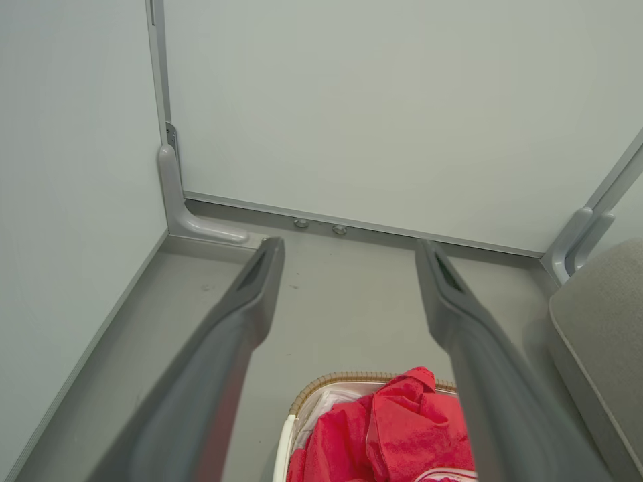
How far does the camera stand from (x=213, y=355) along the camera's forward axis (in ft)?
0.223

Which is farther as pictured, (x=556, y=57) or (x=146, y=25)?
(x=556, y=57)

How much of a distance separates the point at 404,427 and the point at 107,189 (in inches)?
17.93

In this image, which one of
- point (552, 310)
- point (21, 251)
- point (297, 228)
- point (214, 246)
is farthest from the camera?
point (297, 228)

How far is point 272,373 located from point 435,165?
518 mm

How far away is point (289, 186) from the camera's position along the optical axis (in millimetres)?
726

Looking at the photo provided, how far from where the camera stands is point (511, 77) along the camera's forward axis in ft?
1.844

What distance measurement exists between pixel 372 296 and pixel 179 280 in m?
0.398

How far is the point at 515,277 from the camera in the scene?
843 mm

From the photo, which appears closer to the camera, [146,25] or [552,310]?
[146,25]

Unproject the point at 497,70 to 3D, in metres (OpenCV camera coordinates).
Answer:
(0.321, -0.310, 0.556)

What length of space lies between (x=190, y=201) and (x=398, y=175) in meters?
0.511

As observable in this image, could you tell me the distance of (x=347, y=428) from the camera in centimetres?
38.9

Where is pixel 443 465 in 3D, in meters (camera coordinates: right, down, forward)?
(0.133, 0.245, 0.346)

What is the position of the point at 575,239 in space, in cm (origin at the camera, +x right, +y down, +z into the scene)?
(64.1, -0.2, 77.4)

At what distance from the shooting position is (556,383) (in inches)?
23.70

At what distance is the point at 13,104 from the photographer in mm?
263

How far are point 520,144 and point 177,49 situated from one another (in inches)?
26.79

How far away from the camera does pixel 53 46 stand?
0.948 ft

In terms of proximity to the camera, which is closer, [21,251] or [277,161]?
[21,251]

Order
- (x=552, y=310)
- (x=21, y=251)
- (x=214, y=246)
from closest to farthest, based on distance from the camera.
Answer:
(x=21, y=251), (x=552, y=310), (x=214, y=246)

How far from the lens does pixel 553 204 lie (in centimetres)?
73.2

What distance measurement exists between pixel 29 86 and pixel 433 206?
69.9 centimetres
